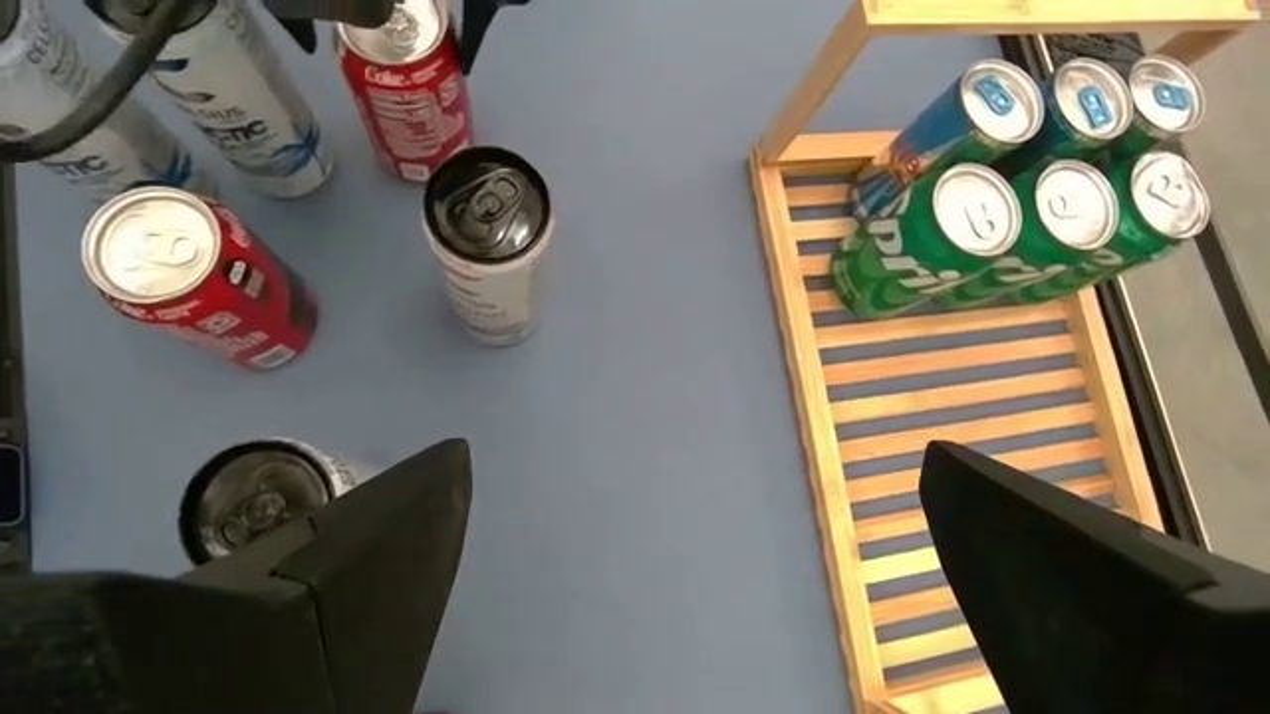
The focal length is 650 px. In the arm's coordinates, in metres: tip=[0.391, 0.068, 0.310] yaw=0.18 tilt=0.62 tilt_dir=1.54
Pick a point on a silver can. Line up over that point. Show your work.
Silver can: pixel (487, 201)
Going straight down, the gripper lands at: (583, 510)
Offset right in the picture ≈ -0.056 m
Offset up in the picture ≈ 0.125 m
Picture right, in the arm's axes = (cos(yaw), sin(yaw)) = (cos(0.18), sin(0.18)) = (0.984, 0.179)
Picture up, in the arm's axes = (-sin(yaw), cos(yaw)) = (-0.179, 0.984)
Move = offset right · picture right + offset up · picture up = -0.056 · (0.984, 0.179) + 0.125 · (-0.179, 0.984) = (-0.077, 0.113) m
Goal = tip + move = (0.391, 0.068) + (-0.077, 0.113) = (0.314, 0.181) m
Distance to move = √((-0.077)² + 0.113²) = 0.137 m
Lined up before moving (within 0.02 m)? 0.137 ≥ 0.02, so no
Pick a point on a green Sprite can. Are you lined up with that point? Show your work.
Green Sprite can: pixel (945, 229)
Going straight down, the gripper lands at: (583, 510)
Offset right in the picture ≈ 0.182 m
Offset up in the picture ≈ 0.147 m
Picture right, in the arm's axes = (cos(yaw), sin(yaw)) = (cos(0.18), sin(0.18)) = (0.984, 0.179)
Picture up, in the arm's axes = (-sin(yaw), cos(yaw)) = (-0.179, 0.984)
Move = offset right · picture right + offset up · picture up = 0.182 · (0.984, 0.179) + 0.147 · (-0.179, 0.984) = (0.153, 0.177) m
Goal = tip + move = (0.391, 0.068) + (0.153, 0.177) = (0.544, 0.245) m
Distance to move = √(0.153² + 0.177²) = 0.234 m
Lined up (within 0.02 m)? 0.234 ≥ 0.02, so no
